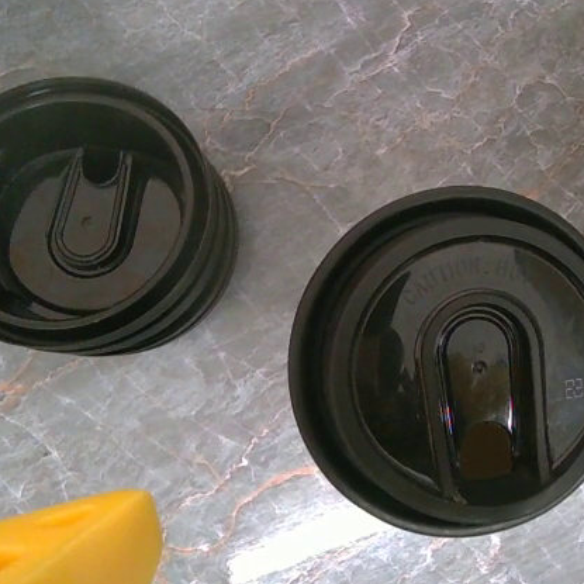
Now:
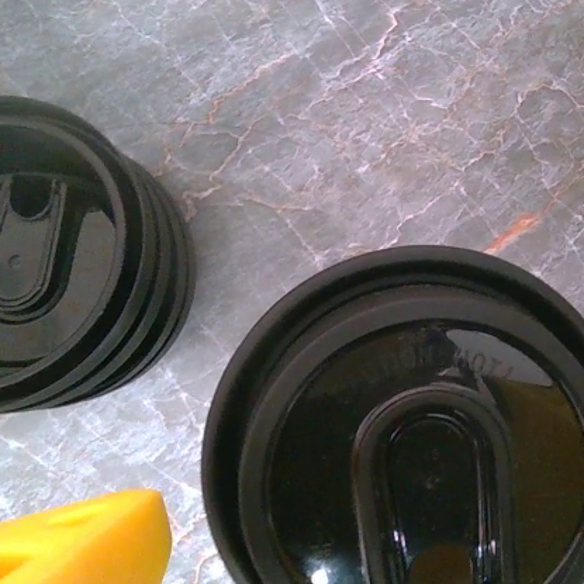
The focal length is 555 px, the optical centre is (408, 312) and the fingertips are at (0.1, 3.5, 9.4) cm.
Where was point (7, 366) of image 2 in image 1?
[75, 314]
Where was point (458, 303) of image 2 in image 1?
[494, 222]
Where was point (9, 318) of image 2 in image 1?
[80, 272]
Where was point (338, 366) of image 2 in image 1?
[405, 274]
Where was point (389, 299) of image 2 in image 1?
[438, 222]
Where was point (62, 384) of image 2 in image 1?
[127, 330]
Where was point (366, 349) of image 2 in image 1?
[426, 260]
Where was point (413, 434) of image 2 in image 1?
[462, 330]
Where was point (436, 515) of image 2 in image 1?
[482, 396]
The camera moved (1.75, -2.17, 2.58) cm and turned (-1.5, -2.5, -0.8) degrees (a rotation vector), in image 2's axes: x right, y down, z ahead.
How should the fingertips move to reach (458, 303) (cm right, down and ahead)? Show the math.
Same point in image 1: (494, 222)
Lens distortion: small
Corrected for the turn = (494, 222) rotated by (1.5, 2.5, 0.8) degrees = (521, 208)
Parallax in y = 208 - 303 = -95 px
Pixels from centre = 208 - 312 = -104 px
Depth = (focal length * move down - pixels from centre * move ahead) / parallax = (555 * (-2.17) - (-104) * 2.58) / (-95) = (-1204.35 - (-268.32)) / (-95) = -936.03 / (-95) = 9.9 cm
Right of the camera = (x - centre x) * depth / focal length = (458 - 408) * 9.9 / 555 = 0.9 cm
Down from the camera = (y - centre y) * depth / focal length = (303 - 312) * 9.9 / 555 = -0.2 cm
From the fingertips = (right, down, depth) - fingertips = (0.9, -0.2, 9.9) - (0.1, 3.5, 9.4) = (0.8, -3.7, 0.5) cm
Is that point where the fingertips would close? no
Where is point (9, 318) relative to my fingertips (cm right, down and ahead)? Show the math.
Same point in image 1: (80, 272)
Lens distortion: small
Corrected for the turn = (80, 272) rotated by (1.5, 2.5, 0.8) degrees = (112, 254)
Parallax in x = 112 - 9 = 103 px
Pixels from centre = 112 - 408 = -296 px
Depth = (focal length * move right - pixels from centre * move ahead) / parallax = (555 * 1.75 - (-296) * 2.58) / 103 = (971.25 - (-763.68)) / 103 = 1734.93 / 103 = 16.8 cm
Right of the camera ≈ -12.2 cm
Down from the camera ≈ 0.2 cm
From the fingertips = (right, down, depth) - fingertips = (-12.2, 0.2, 16.8) - (0.1, 3.5, 9.4) = (-12.3, -3.3, 7.4) cm
Is that point where the fingertips would close? no
